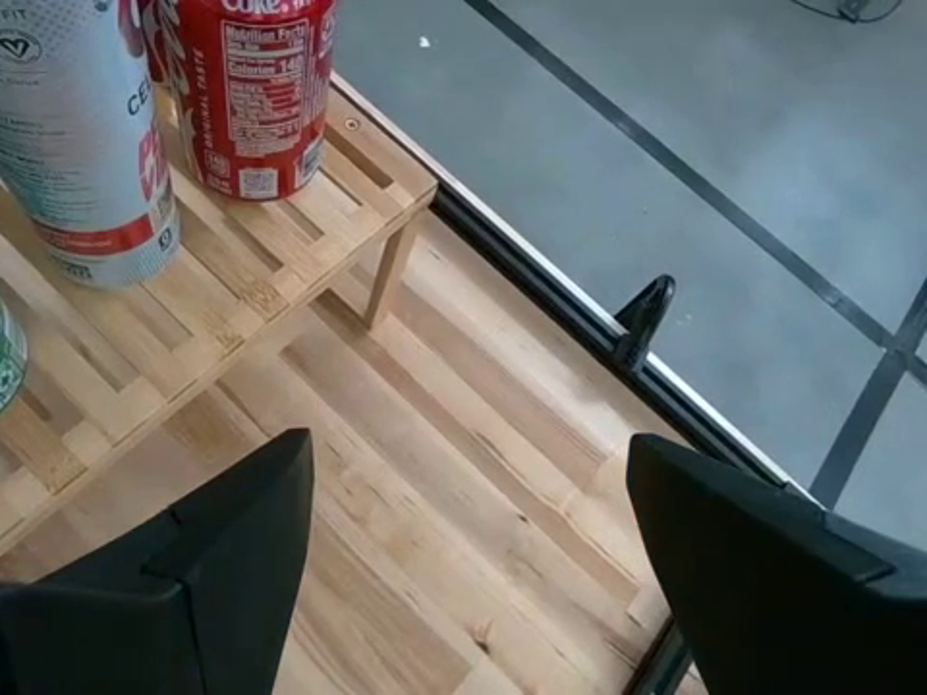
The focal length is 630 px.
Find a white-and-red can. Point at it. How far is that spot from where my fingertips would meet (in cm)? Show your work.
Where the fingertips would meet: at (489, 453), depth ≈ 10.9 cm
White-and-red can: at (248, 45), depth ≈ 21.8 cm
Forward = object depth − fingertip depth = 21.8 − 10.9 = 10.9 cm
Right of the fingertips ≈ -7.4 cm
Down from the fingertips ≈ -12.4 cm
Total distance = √(forward² + right² + down²) = √(10.9² + (-7.4)² + (-12.4)²) = 18.1 cm
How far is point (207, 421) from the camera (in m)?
0.429
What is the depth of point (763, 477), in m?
0.489
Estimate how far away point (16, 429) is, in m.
0.244
